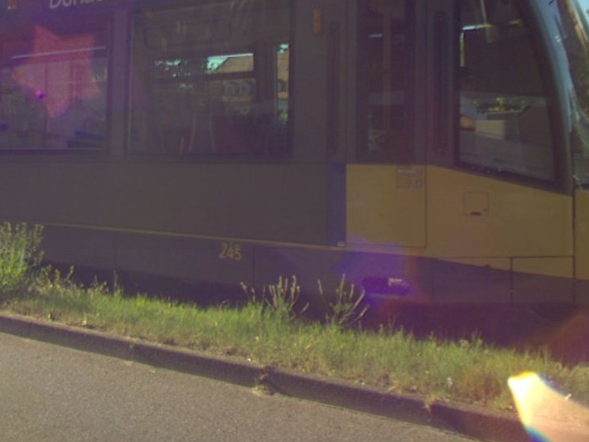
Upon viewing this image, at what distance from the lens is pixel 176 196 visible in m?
6.73

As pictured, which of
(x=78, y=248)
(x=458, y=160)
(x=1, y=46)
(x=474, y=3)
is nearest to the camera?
(x=458, y=160)

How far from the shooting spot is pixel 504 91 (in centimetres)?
785

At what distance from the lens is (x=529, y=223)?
19.9 feet

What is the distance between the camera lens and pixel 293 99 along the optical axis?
6291 mm

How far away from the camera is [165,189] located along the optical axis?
6.79 m

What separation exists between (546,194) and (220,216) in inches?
90.7

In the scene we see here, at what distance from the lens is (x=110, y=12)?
23.4ft

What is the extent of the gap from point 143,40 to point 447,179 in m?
4.85

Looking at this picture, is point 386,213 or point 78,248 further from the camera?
point 78,248

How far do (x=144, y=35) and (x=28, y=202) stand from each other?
9.74 feet

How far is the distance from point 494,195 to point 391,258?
2.62ft

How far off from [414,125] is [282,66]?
3.75ft

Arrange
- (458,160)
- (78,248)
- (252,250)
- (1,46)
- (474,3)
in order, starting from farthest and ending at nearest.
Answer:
(1,46) > (474,3) > (78,248) > (252,250) > (458,160)

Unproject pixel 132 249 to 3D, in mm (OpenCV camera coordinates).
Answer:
(-1354, 243, 6971)

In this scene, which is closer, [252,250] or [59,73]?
[252,250]

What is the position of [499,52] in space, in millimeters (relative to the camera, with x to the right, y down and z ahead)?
(1794, -1483, 7886)

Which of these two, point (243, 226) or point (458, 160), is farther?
point (243, 226)

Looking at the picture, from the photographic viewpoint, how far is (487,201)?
239 inches

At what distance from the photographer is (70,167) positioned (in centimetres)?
726

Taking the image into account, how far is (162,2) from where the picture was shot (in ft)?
22.1

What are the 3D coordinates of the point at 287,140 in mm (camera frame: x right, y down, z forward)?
(-55, -596, 6425)

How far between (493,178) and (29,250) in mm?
4168
